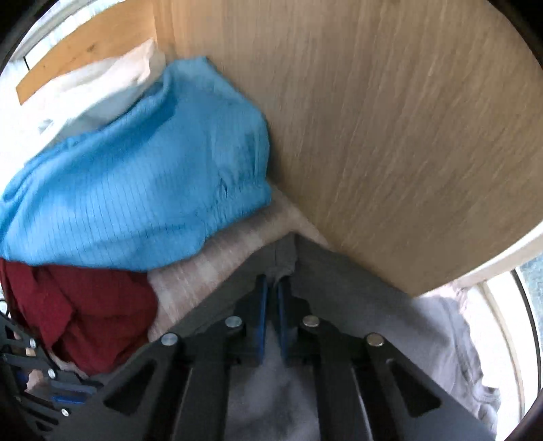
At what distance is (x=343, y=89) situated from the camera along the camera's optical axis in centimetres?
6.7

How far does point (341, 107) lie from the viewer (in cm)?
7.4

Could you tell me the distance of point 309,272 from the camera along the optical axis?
0.12m

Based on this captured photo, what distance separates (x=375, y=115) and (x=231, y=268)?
0.385 ft

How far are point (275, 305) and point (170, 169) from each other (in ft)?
0.34

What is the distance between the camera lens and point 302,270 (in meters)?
0.12

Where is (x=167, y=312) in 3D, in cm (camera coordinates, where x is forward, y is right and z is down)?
(12.1, -7.1, 5.7)

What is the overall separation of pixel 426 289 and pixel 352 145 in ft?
0.27

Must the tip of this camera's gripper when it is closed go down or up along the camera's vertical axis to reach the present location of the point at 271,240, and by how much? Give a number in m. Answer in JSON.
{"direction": "up", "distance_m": 0.029}

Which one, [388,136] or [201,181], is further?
[201,181]

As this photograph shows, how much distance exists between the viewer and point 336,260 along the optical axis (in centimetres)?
12.6

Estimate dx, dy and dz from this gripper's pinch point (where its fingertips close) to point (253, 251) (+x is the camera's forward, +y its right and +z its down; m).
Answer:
(0.007, -0.014, -0.021)

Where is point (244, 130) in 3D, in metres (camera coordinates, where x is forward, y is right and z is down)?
(0.123, -0.018, -0.063)

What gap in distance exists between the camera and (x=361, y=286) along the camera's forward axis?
113 millimetres

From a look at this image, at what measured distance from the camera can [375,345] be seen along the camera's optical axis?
0.202 ft

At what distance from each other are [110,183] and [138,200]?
30 millimetres

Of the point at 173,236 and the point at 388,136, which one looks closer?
the point at 388,136

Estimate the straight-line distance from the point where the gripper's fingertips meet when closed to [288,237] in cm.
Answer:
3.3

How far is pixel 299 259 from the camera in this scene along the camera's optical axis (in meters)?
0.13

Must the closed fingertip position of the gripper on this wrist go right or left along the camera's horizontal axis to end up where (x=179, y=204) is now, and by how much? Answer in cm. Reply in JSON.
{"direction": "left", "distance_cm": 5.9}

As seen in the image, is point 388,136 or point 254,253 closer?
point 388,136

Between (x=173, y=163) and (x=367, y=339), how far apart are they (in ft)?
0.46

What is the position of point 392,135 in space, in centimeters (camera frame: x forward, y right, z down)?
(6.3, 4.5, -3.5)

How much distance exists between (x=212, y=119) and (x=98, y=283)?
139 mm

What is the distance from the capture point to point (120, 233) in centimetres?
10.7
